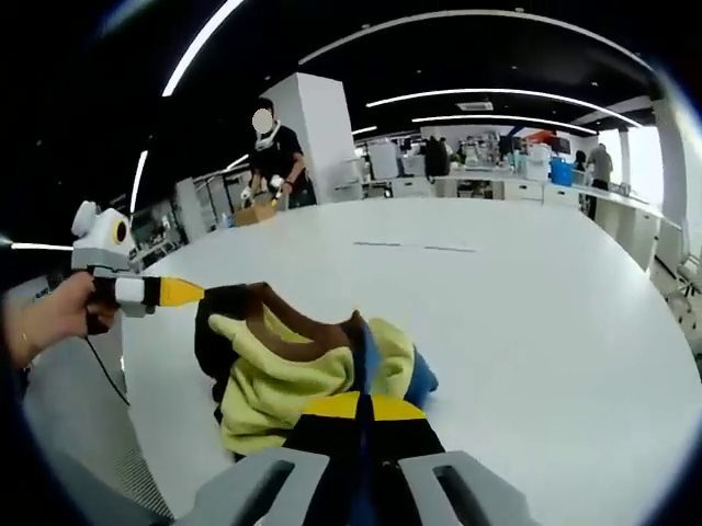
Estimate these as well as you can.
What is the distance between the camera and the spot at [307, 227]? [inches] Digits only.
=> 31.4
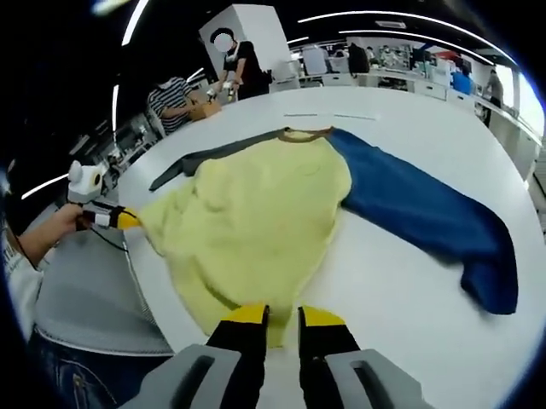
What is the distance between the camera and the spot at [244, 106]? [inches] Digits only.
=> 35.6
